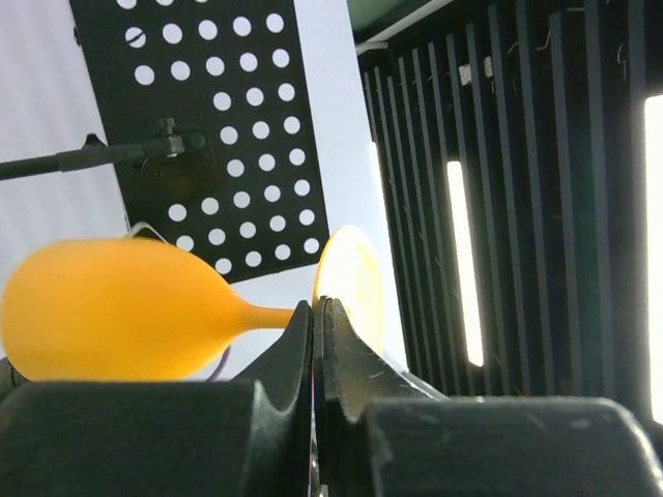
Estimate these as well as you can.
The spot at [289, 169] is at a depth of 613mm.
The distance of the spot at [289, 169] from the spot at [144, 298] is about 453mm.
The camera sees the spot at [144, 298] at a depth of 179mm.
